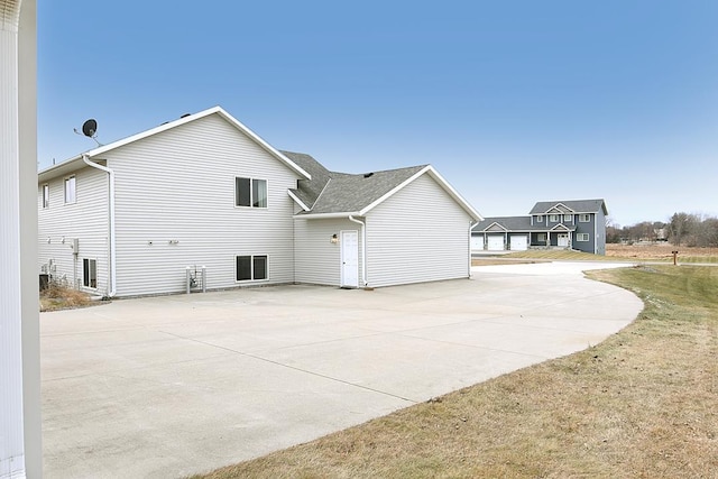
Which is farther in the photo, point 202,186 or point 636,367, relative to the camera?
point 202,186

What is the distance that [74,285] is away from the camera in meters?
17.5

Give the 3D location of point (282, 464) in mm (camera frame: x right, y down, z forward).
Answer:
(-574, 1685, 3691)

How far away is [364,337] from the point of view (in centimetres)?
891

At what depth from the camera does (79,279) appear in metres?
17.2

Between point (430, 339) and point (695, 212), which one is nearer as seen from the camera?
point (430, 339)

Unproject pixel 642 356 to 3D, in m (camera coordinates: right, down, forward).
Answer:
(4.05, 1.67, 7.06)

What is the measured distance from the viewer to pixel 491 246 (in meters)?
65.7

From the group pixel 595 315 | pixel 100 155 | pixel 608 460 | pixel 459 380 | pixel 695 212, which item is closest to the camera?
pixel 608 460

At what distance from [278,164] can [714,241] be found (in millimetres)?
64021

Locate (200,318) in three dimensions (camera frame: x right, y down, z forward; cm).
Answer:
(-363, 180, 1131)

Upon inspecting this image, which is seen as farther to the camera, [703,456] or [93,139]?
[93,139]

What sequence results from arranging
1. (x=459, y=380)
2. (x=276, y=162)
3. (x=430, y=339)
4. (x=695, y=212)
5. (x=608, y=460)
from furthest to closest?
(x=695, y=212) > (x=276, y=162) > (x=430, y=339) > (x=459, y=380) > (x=608, y=460)

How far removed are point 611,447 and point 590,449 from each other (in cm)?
19

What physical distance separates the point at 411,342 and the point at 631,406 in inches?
154

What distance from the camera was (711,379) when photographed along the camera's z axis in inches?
229

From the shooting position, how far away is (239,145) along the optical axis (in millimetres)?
18203

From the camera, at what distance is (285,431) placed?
14.5 feet

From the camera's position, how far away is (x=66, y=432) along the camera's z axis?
4.40 m

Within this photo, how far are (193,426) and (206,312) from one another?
318 inches

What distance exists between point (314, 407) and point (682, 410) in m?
3.62

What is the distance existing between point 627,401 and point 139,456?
4.66 meters

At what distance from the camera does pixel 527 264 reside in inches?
1372
